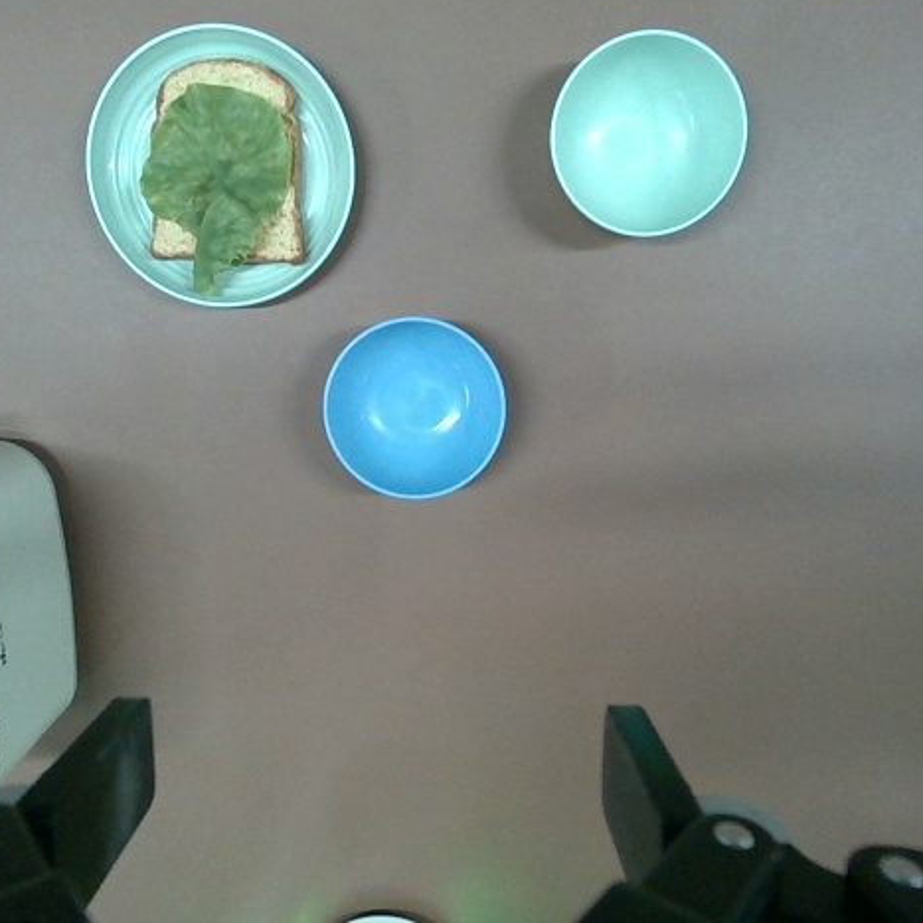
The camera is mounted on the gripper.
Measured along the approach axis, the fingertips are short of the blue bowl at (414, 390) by 44.2 centimeters.
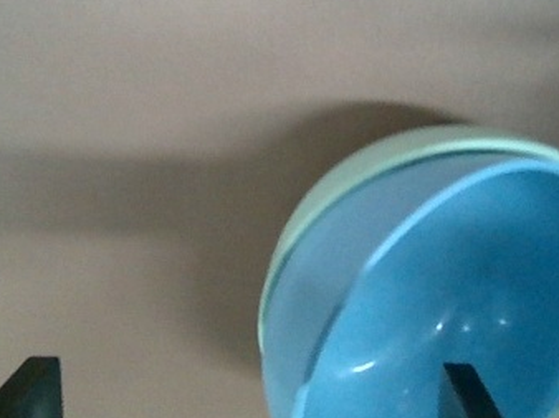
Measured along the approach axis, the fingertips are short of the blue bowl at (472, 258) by 8.8 centimeters.
